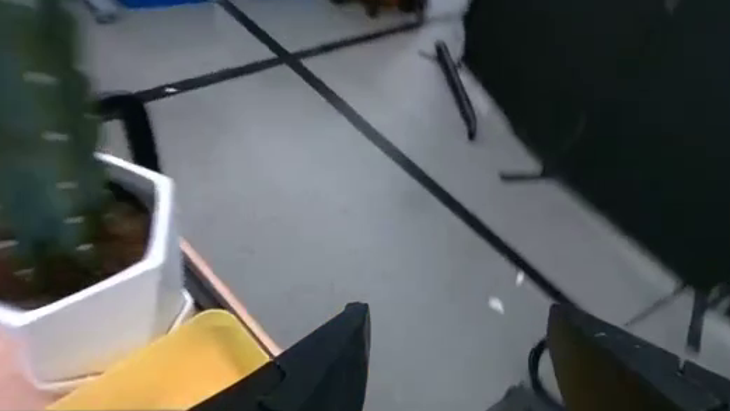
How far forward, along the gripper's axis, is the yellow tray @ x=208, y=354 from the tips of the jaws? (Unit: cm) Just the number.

21.8

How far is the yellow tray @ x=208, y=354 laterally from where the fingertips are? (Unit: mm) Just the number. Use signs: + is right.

-181

